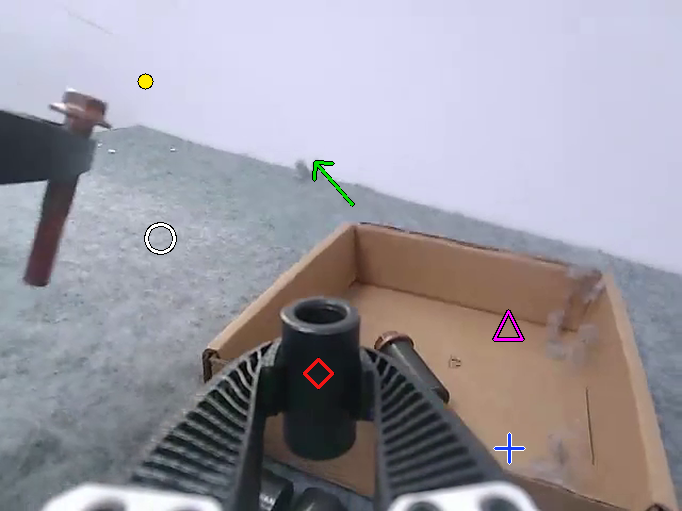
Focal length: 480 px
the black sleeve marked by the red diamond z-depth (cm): 11.0
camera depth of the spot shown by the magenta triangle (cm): 31.7
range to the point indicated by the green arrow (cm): 55.3
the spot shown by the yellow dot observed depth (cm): 63.9
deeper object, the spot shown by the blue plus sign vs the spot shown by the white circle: spot shown by the white circle
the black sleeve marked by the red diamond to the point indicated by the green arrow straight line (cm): 46.5
